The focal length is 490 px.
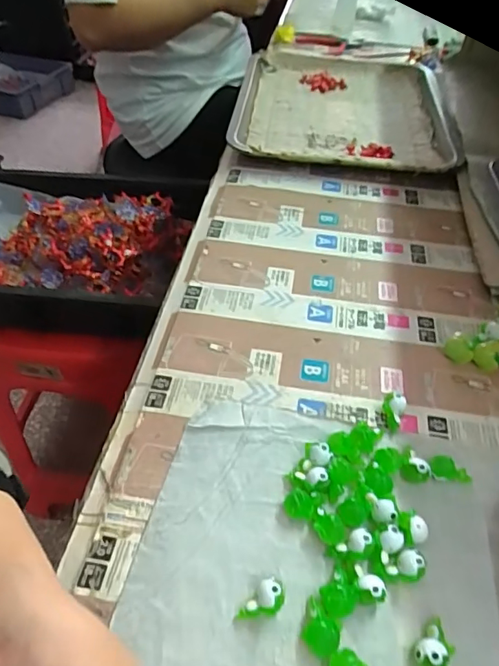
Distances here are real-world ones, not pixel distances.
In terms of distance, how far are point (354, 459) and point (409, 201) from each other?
0.312 m

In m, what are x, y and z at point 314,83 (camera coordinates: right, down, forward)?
(0.091, -0.351, 0.691)

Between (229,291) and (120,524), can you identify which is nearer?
(120,524)

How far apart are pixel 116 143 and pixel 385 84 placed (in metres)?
0.687

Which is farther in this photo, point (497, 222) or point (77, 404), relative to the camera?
point (77, 404)

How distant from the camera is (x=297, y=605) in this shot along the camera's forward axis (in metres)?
0.253

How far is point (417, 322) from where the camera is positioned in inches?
15.50

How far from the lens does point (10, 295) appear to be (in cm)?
67.5

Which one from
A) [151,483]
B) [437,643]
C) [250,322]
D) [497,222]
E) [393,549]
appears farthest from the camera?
[497,222]

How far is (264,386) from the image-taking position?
346mm

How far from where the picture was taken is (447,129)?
599 millimetres

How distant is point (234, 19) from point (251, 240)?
67.3 cm

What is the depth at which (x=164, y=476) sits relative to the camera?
11.75 inches

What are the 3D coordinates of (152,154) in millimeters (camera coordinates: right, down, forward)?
(-218, -401, 1107)

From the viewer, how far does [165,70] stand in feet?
3.074

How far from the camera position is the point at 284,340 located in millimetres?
376

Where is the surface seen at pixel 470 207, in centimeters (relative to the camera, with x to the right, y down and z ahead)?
(21.7, -12.3, 48.3)

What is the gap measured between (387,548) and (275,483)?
7.1 centimetres

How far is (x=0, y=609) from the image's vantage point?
17.2 cm

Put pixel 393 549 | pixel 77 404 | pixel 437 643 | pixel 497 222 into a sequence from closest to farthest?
pixel 437 643 < pixel 393 549 < pixel 497 222 < pixel 77 404

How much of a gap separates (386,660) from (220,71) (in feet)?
3.416

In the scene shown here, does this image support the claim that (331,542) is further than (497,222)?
No

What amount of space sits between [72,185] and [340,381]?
71.1 centimetres
